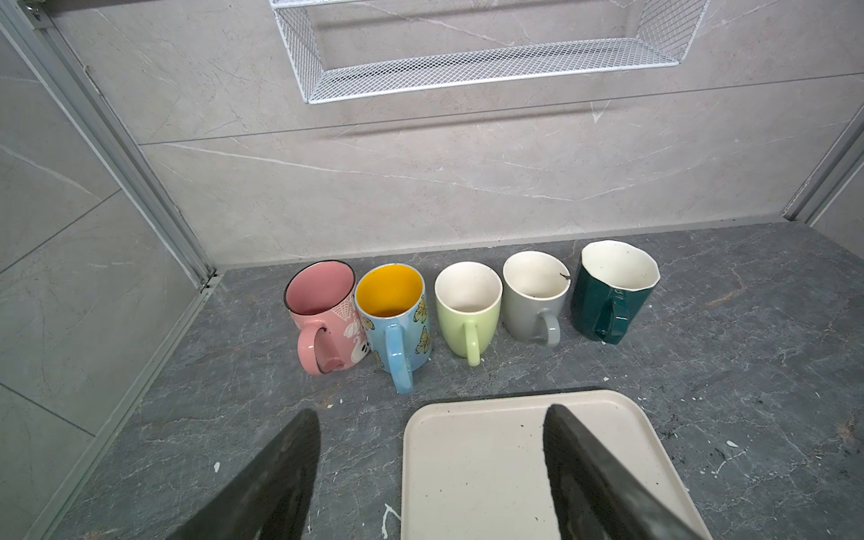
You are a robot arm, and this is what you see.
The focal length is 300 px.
How much does the wrist need to advance for the fingertips to be even with the grey mug near (x=535, y=272)? Roughly is fine.
29 cm in the pointing direction.
Can you tell me the distance from the gripper's fingers to the handle near (x=400, y=370)? Roughly is fine.
About 23 cm from the handle near (x=400, y=370).
Which direction, left or right, aligns the end effector with the dark green mug near (x=619, y=274)?
Should be right.
Camera view: the grey mug near (x=535, y=272) left or right of the gripper?
Should be right.
Along the approach direction, how far must the gripper still advance to reach the dark green mug near (x=619, y=274)? Roughly is fine.
Still 28 cm.
